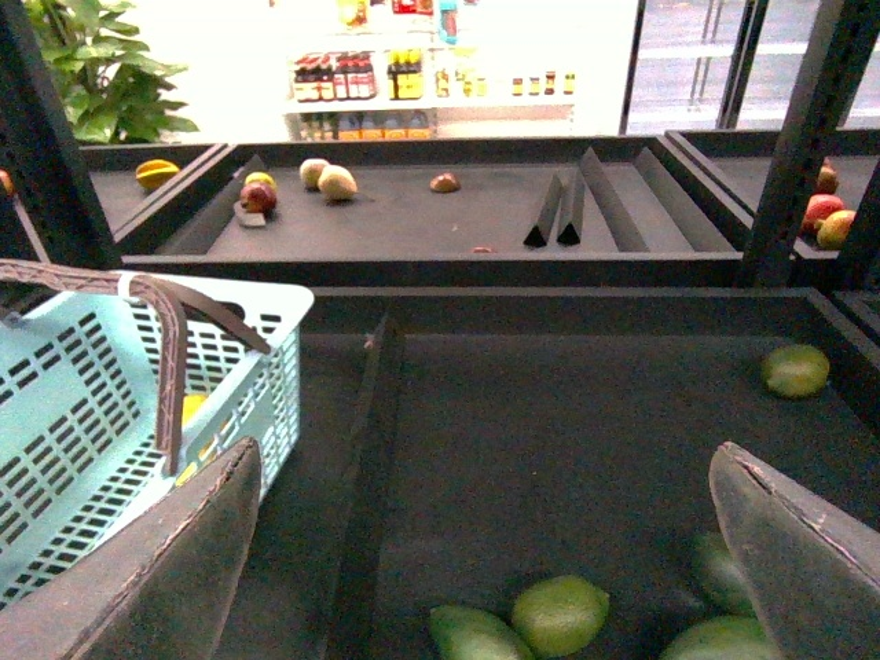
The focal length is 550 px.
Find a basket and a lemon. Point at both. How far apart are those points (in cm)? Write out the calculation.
Basket: pixel (99, 367), depth ≈ 59.6 cm
Lemon: pixel (795, 370), depth ≈ 67.3 cm
Difference across the image ≈ 81.4 cm
Depth difference = 67.3 − 59.6 = 7.7 cm
Total distance = √(difference across the image² + depth difference²) = √(81.4² + 7.7²) = 81.8 cm
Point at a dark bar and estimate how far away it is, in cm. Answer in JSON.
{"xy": [847, 24], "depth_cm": 59.1}
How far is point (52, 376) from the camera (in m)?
0.545
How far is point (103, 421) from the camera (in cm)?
60.3
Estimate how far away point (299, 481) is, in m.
0.601
